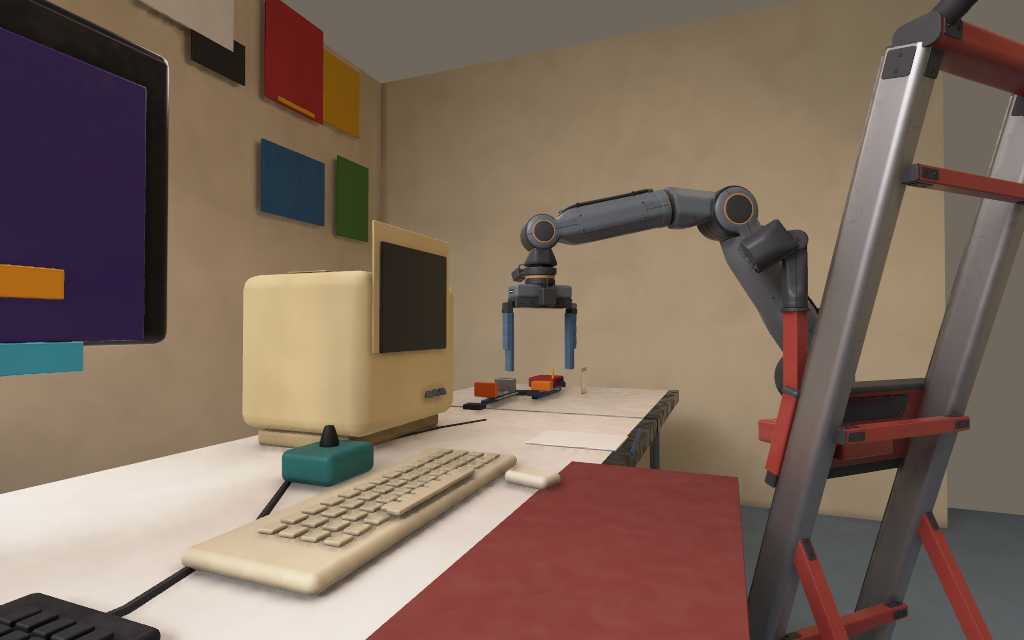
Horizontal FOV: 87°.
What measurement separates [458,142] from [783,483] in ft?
11.503

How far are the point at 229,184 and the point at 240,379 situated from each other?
42.40 inches

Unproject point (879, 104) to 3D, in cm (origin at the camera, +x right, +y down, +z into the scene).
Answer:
(59.6, -35.0, 87.6)

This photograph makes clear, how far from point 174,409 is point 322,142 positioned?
6.390ft

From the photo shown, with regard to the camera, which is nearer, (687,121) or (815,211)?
(815,211)

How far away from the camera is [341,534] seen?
2.560 feet

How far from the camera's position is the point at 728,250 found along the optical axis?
1.194 metres

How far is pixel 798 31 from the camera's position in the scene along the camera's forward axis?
317.9 cm

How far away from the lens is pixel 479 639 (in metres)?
0.573

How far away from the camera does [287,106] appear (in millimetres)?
3277

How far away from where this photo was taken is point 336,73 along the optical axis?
3691 mm

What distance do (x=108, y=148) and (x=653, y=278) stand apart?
299.0 cm

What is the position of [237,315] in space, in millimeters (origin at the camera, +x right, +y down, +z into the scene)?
(-1526, -25, 3003)

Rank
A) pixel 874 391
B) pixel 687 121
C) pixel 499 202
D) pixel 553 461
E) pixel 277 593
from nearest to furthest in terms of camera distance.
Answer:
pixel 277 593 → pixel 874 391 → pixel 553 461 → pixel 687 121 → pixel 499 202

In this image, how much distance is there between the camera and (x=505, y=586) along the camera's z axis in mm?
690

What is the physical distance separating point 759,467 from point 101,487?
3.185 meters

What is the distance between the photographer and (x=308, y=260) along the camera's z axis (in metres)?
3.514

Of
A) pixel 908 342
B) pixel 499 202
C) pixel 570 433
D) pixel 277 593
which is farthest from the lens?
pixel 499 202

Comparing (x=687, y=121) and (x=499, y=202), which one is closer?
(x=687, y=121)

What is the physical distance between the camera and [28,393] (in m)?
2.103

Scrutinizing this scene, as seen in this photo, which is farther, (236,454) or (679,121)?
(679,121)

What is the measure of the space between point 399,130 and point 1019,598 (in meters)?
4.382

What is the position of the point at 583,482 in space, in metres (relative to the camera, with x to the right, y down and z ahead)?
(0.153, 0.347, 1.152)
